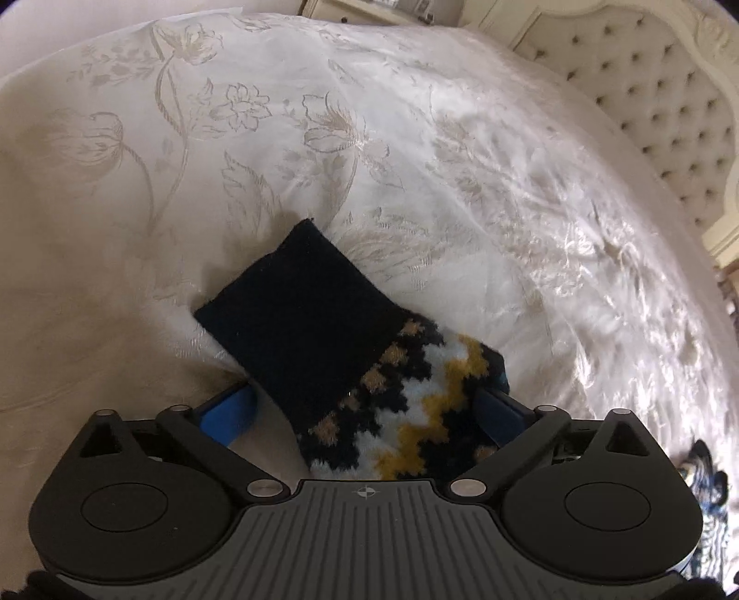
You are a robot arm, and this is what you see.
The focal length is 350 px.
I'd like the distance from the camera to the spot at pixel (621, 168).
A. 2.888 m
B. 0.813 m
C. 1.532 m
B. 0.813 m
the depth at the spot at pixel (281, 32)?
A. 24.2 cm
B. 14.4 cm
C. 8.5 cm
A. 24.2 cm
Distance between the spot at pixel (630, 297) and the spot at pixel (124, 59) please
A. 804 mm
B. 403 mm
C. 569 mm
C. 569 mm
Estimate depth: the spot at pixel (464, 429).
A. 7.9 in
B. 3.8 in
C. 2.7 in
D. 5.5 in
D. 5.5 in
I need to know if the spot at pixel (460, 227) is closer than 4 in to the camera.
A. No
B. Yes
A. No
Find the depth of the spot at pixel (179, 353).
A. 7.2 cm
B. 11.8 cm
B. 11.8 cm
